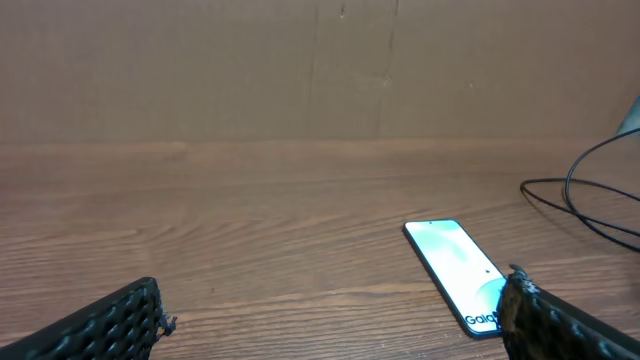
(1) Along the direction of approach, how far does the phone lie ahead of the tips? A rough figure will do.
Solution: 18 cm.
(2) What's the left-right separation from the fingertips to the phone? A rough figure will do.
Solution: Right by 15 cm.
